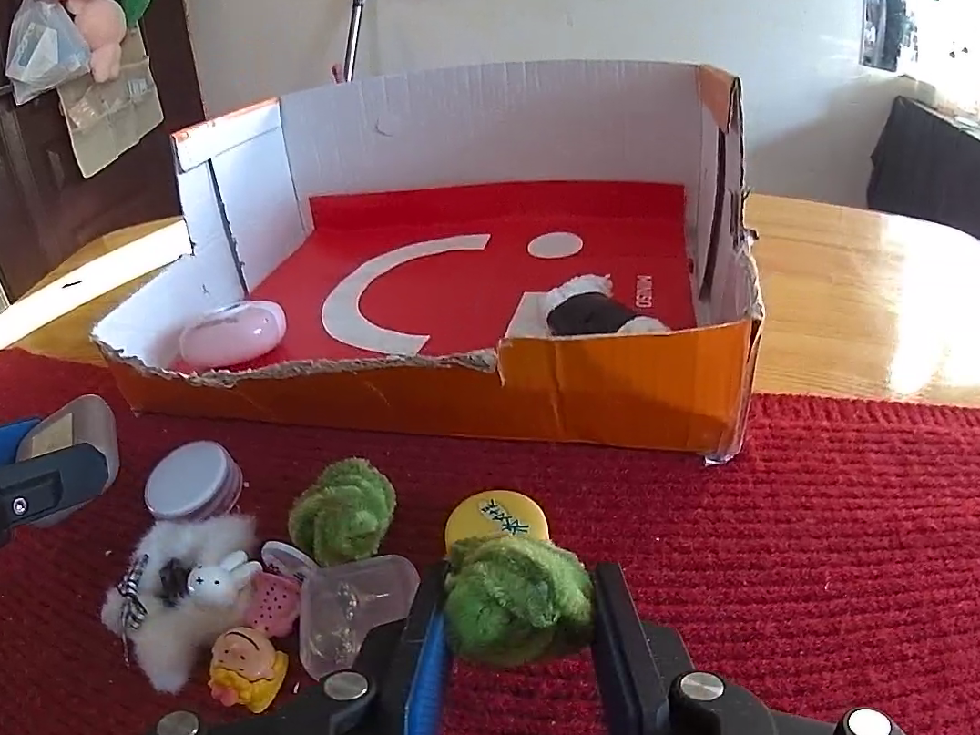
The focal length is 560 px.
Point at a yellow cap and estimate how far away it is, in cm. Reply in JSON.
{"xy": [489, 514], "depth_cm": 15.9}
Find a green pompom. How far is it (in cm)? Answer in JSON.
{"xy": [342, 514], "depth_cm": 14.7}
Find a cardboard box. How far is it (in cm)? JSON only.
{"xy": [556, 127], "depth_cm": 30.1}
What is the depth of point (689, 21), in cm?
92.7
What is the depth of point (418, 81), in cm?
29.5
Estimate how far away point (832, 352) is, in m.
0.234
